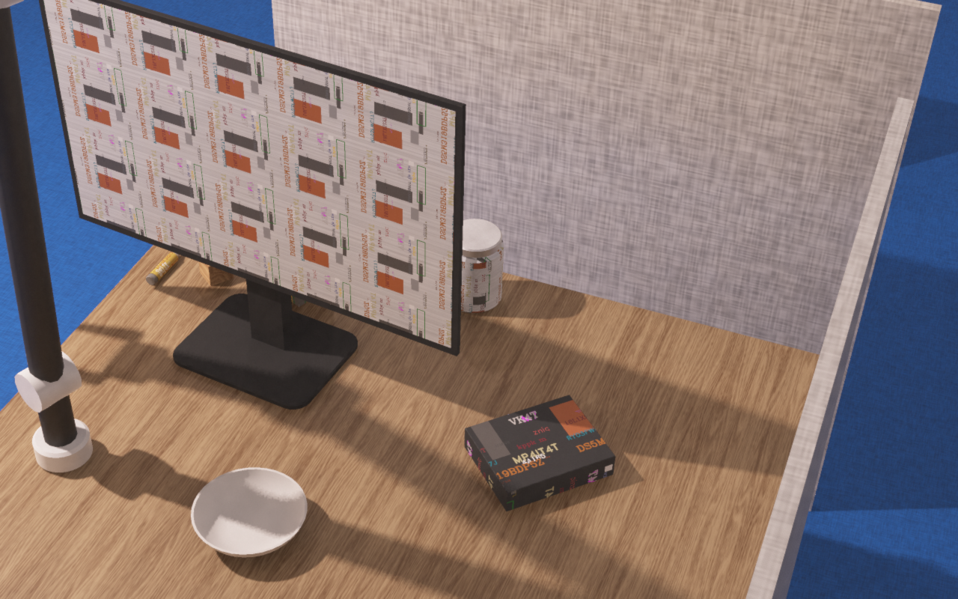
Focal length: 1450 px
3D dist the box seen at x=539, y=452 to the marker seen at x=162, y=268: 67 centimetres.
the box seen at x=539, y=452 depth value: 185 centimetres.
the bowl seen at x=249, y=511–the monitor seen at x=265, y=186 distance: 41 centimetres.
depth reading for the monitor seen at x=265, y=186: 184 centimetres.
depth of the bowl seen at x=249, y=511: 180 centimetres.
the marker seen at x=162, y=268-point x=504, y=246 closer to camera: The marker seen at x=162, y=268.
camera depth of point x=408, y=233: 177 centimetres.
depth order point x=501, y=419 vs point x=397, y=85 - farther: Point x=501, y=419.
